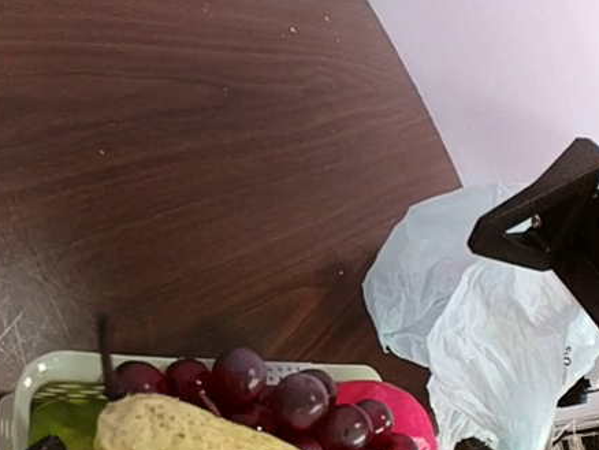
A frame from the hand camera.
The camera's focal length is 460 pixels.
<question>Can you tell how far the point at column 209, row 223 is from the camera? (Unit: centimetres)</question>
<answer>31.9 centimetres</answer>
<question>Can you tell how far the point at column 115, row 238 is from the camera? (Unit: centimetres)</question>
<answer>25.8 centimetres</answer>
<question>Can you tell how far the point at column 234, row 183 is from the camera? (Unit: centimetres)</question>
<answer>35.0 centimetres</answer>
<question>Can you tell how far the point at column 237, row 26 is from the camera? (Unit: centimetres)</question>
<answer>42.9 centimetres</answer>
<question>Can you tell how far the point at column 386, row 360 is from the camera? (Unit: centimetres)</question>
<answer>42.4 centimetres</answer>
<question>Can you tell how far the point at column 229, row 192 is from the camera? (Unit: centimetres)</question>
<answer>34.3 centimetres</answer>
